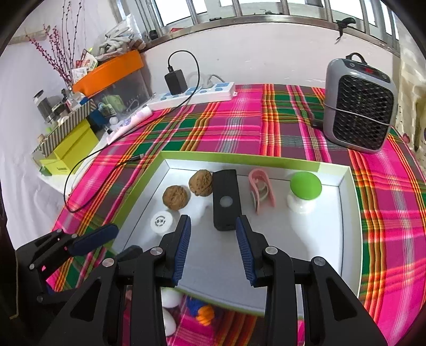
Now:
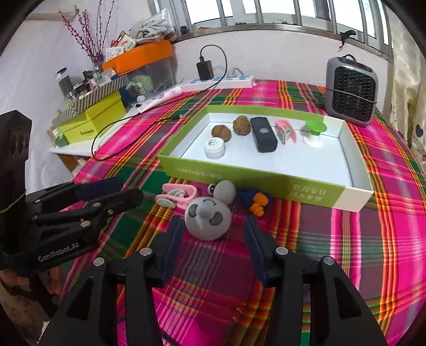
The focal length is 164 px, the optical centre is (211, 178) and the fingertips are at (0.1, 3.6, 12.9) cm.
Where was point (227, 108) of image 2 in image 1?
[186, 153]
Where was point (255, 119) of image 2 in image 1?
[218, 176]
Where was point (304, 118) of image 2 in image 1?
[290, 164]
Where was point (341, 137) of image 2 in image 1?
[341, 187]
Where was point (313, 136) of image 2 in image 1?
[299, 199]
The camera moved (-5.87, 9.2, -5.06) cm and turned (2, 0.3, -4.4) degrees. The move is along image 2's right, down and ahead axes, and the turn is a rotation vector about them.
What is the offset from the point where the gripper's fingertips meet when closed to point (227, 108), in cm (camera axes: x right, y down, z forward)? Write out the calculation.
Match in image 1: (186, 153)
Lens distortion: too large to triangulate
Estimated depth ~ 25.5 cm
Right of the camera ~ 2.6 cm
Down from the camera ~ -11.7 cm
From the fingertips = (right, down, depth) - fingertips = (2.6, -11.7, 25.5) - (0.1, 3.6, 12.9) = (2.5, -15.3, 12.6) cm
Is that point where the fingertips would close? no
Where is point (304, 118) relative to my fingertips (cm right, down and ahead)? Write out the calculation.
Match in image 1: (290, 164)
Lens distortion: too large to triangulate
Estimated depth ~ 21.1 cm
Right of the camera ~ 14.3 cm
Down from the camera ~ -9.3 cm
From the fingertips = (right, down, depth) - fingertips = (14.3, -9.3, 21.1) - (0.1, 3.6, 12.9) = (14.2, -12.9, 8.2) cm
Is that point where the fingertips would close? no
